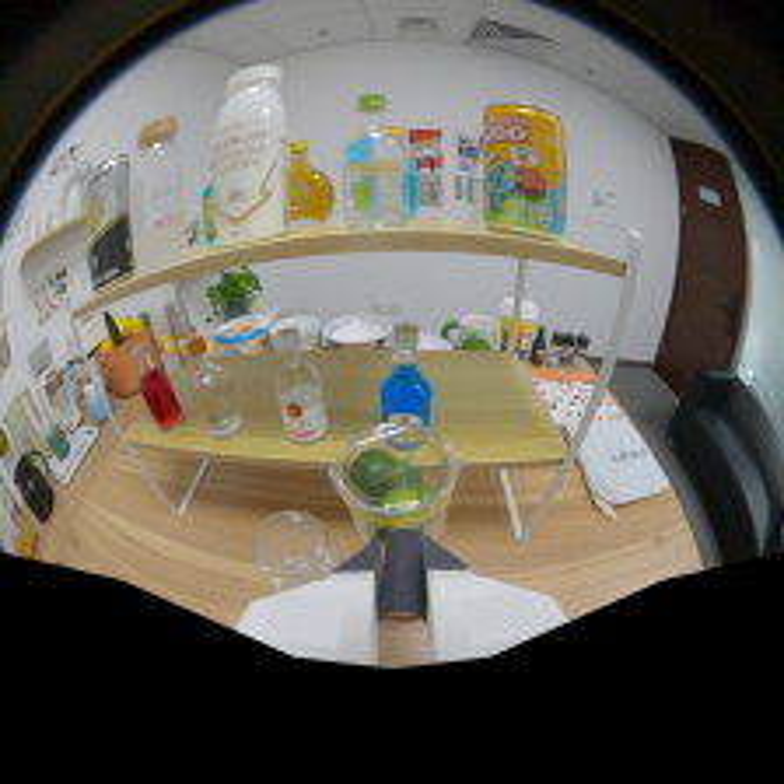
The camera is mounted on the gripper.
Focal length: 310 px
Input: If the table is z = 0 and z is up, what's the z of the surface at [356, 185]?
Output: 35.5 centimetres
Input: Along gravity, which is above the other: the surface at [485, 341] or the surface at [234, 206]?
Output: the surface at [234, 206]
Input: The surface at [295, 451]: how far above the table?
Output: 15.9 centimetres
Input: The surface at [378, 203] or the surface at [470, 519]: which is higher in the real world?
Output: the surface at [378, 203]
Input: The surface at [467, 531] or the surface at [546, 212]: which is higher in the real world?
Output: the surface at [546, 212]
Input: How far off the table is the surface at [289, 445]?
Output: 15.9 centimetres
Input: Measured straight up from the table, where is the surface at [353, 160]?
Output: 37.2 centimetres
